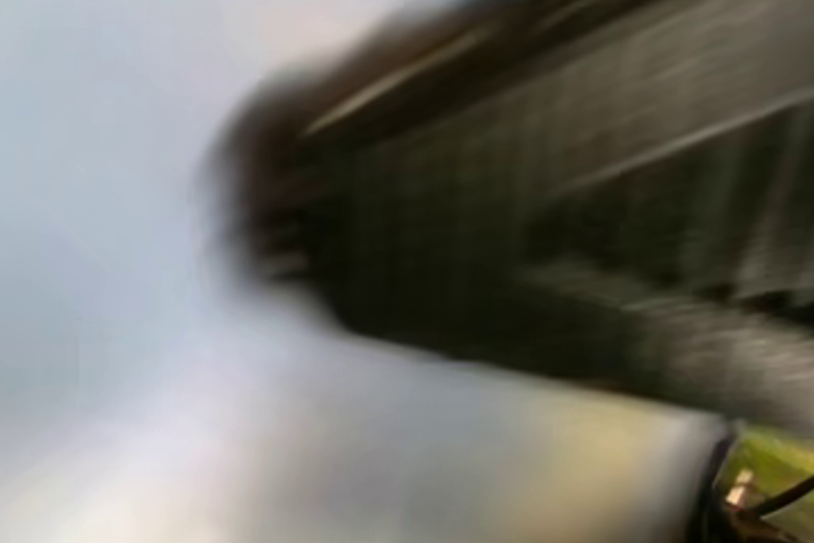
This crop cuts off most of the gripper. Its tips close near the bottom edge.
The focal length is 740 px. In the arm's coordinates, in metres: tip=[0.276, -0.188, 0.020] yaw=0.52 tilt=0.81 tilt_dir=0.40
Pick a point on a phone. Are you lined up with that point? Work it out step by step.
Phone: at (219, 490)
Spot straight below the gripper: (216, 440)
Error right in the image ≈ -0.001 m
Error up in the image ≈ -0.010 m
Image right, in the arm's axes = (cos(yaw), sin(yaw)) = (cos(0.52), sin(0.52)) = (0.868, 0.497)
Image up, in the arm's axes = (-sin(yaw), cos(yaw)) = (-0.497, 0.868)
Move = error right × image right + error up × image up = -0.001 × (0.868, 0.497) + (-0.010) × (-0.497, 0.868) = (0.004, -0.009) m
Target = tip + move = (0.276, -0.188) + (0.004, -0.009) = (0.280, -0.197) m
Distance to move = √(0.004² + (-0.009)²) = 0.010 m
Lined up (within 0.02 m)? 0.010 < 0.02, so yes
